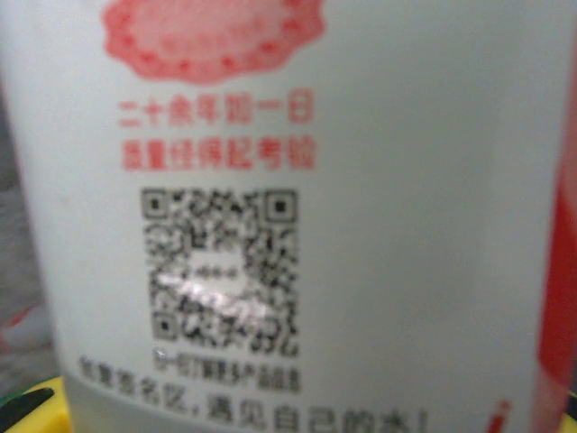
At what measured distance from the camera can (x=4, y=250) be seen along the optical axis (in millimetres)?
593

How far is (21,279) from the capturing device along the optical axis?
0.564 metres

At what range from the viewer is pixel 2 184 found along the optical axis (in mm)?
656

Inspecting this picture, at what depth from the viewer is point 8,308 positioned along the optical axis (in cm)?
54.6

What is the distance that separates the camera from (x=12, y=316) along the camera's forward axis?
1.767 ft

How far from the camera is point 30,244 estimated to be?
0.588 m

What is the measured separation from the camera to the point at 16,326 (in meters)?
0.491

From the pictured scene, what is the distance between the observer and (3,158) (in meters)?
0.684
